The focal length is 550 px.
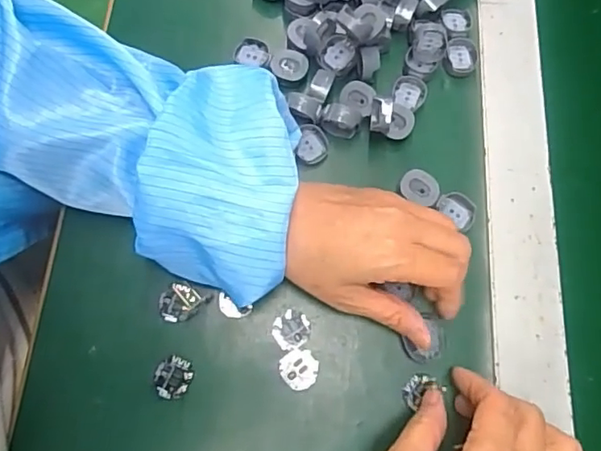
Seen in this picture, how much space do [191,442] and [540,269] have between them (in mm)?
256

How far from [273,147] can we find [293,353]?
13.8 centimetres

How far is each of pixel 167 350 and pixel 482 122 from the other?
0.277m

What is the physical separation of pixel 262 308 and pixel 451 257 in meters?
0.128

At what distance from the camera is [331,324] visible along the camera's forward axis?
373mm

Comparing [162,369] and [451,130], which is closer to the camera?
[162,369]

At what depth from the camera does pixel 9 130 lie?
0.315 m

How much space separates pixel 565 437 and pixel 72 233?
32.5cm

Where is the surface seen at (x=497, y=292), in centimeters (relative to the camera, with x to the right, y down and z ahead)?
(13.7, 4.5, 38.0)

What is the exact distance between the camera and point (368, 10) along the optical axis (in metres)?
0.382

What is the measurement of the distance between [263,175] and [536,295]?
209mm

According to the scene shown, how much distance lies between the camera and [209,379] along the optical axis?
1.190 feet

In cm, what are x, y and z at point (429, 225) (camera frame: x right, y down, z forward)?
(8.0, -0.1, 33.6)

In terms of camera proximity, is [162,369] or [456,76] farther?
[456,76]

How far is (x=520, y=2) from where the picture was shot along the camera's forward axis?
0.433 m

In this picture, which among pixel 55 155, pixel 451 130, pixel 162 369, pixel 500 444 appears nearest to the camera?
pixel 500 444

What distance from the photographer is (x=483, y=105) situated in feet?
1.341

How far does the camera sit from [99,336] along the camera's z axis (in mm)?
366

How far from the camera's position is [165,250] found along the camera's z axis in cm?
32.8

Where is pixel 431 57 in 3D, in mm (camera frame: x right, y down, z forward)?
(101, -129, 400)

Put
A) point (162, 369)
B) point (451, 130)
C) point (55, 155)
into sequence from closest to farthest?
1. point (55, 155)
2. point (162, 369)
3. point (451, 130)

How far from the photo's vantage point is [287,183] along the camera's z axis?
1.025 ft

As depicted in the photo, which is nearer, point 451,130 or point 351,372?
point 351,372
